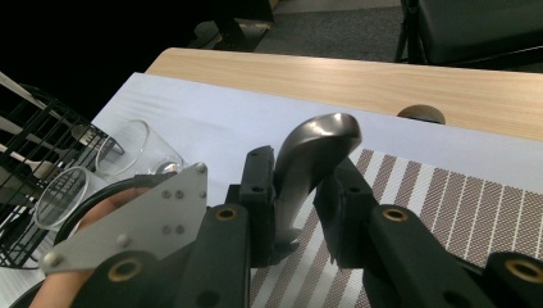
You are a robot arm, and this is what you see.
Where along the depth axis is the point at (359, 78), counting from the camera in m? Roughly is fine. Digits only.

0.37

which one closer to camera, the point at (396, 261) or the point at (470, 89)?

point at (396, 261)

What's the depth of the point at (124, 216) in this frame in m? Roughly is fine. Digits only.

0.15

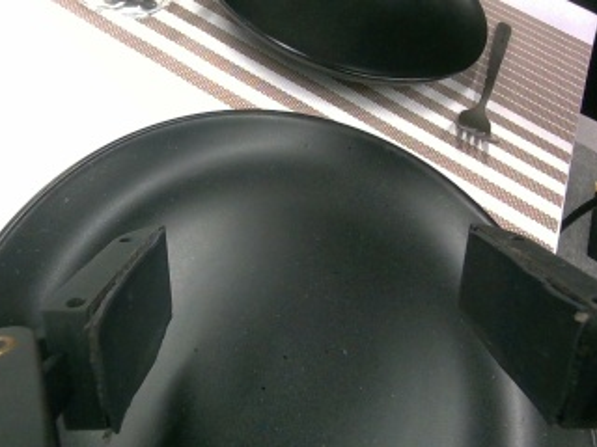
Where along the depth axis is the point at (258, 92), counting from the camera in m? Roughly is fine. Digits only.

0.24

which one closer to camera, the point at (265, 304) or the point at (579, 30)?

point at (265, 304)

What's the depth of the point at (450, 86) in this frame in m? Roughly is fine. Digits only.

0.30

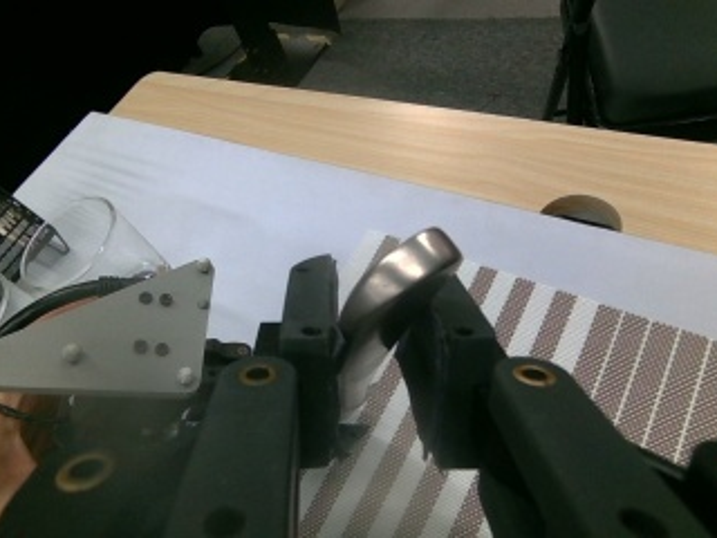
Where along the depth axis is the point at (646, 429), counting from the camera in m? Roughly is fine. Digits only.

0.23

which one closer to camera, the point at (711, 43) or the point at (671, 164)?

point at (671, 164)

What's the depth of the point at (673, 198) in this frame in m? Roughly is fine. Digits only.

0.31

